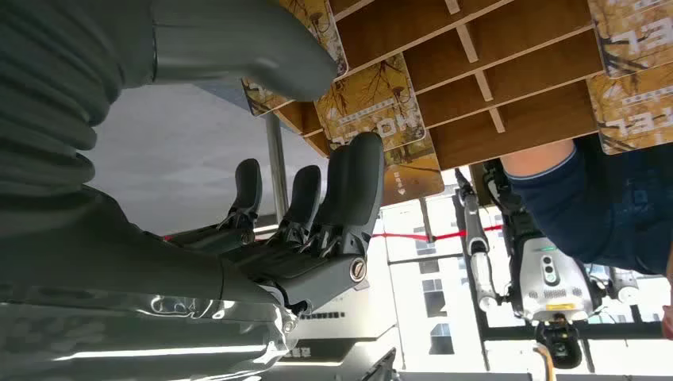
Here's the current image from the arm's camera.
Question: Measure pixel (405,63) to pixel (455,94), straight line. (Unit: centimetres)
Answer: Approx. 2.8 cm

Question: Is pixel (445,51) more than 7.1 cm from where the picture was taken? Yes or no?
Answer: Yes

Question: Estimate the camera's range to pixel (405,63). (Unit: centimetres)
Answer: Approx. 12.5 cm

